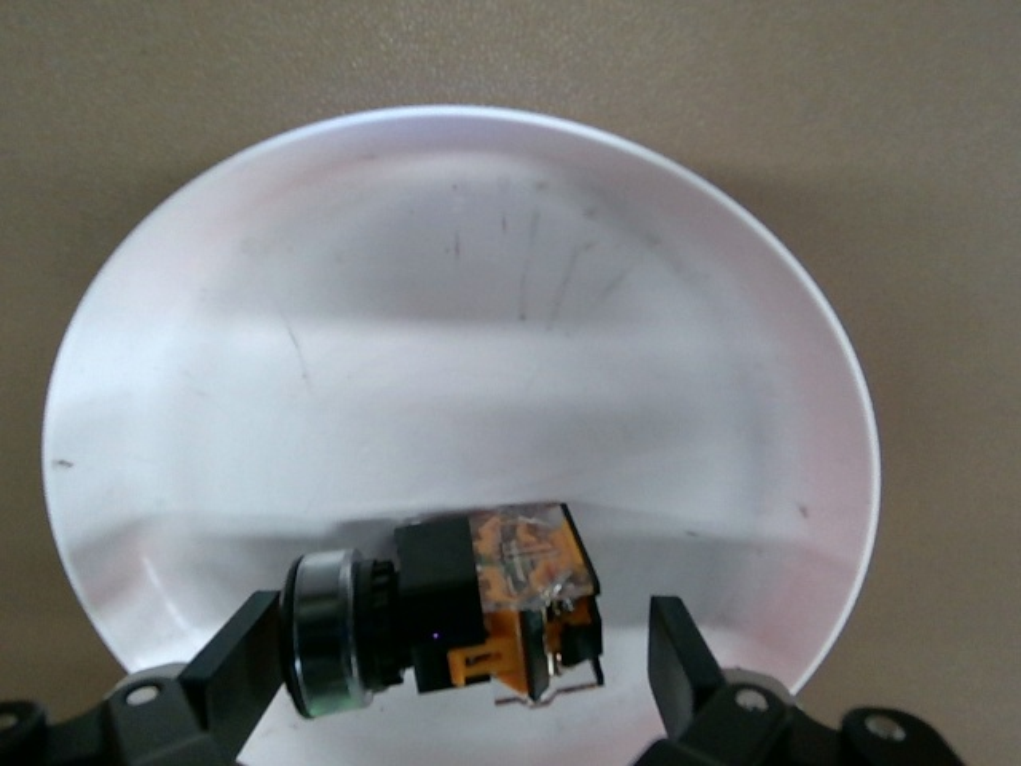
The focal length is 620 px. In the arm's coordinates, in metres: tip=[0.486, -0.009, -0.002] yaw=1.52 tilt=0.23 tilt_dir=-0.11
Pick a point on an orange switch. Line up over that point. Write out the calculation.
Orange switch: at (449, 613)
Where the gripper would land: (474, 607)
Error right in the picture ≈ -0.002 m
Error up in the picture ≈ 0.023 m
Picture right, in the arm's axes = (cos(yaw), sin(yaw)) = (cos(1.52), sin(1.52)) = (0.051, 0.999)
Picture up, in the arm's axes = (-sin(yaw), cos(yaw)) = (-0.999, 0.051)
Move = error right × picture right + error up × picture up = -0.002 × (0.051, 0.999) + 0.023 × (-0.999, 0.051) = (-0.023, -0.001) m
Goal = tip + move = (0.486, -0.009) + (-0.023, -0.001) = (0.463, -0.010) m
Length of the move = √((-0.023)² + (-0.001)²) = 0.023 m
Lined up already (within 0.02 m)? 0.023 ≥ 0.02, so no
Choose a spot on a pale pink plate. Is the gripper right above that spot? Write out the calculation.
Pale pink plate: at (465, 319)
Where the gripper would land: (474, 607)
Error right in the picture ≈ 0.000 m
Error up in the picture ≈ 0.079 m
Picture right, in the arm's axes = (cos(yaw), sin(yaw)) = (cos(1.52), sin(1.52)) = (0.051, 0.999)
Picture up, in the arm's axes = (-sin(yaw), cos(yaw)) = (-0.999, 0.051)
Move = error right × picture right + error up × picture up = 0.000 × (0.051, 0.999) + 0.079 × (-0.999, 0.051) = (-0.079, 0.004) m
Goal = tip + move = (0.486, -0.009) + (-0.079, 0.004) = (0.407, -0.005) m
Length of the move = √((-0.079)² + 0.004²) = 0.079 m
Lined up (within 0.02 m)? 0.079 ≥ 0.02, so no
